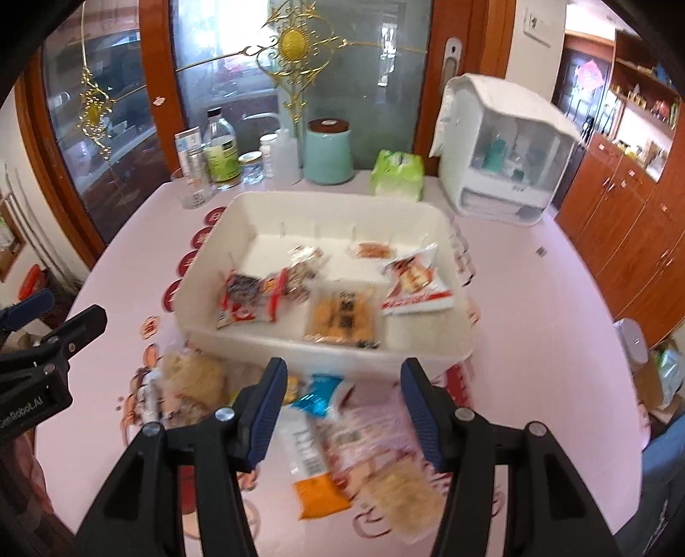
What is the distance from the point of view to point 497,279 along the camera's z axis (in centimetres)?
39.2

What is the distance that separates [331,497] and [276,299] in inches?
9.09

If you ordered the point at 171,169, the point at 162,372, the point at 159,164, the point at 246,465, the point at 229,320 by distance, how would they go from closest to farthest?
the point at 246,465 < the point at 162,372 < the point at 229,320 < the point at 171,169 < the point at 159,164

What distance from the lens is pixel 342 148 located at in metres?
0.482

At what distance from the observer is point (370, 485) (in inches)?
7.84

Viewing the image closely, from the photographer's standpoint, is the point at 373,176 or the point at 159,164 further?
the point at 159,164

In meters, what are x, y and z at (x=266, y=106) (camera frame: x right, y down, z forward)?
(-0.184, -0.449, 0.483)

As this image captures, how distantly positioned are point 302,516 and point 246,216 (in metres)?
0.420

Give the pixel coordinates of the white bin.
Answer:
(325,346)

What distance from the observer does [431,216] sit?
362mm

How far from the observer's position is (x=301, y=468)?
21.2cm

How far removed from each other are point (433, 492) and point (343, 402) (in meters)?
0.141

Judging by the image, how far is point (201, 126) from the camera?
498mm

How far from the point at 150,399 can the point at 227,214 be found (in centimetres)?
27.4

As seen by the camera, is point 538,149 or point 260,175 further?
point 260,175

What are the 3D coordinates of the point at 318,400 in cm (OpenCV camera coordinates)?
(-2.4, 9.9, 23.2)

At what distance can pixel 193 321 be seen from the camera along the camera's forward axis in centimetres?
27.9

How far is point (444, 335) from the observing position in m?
0.291
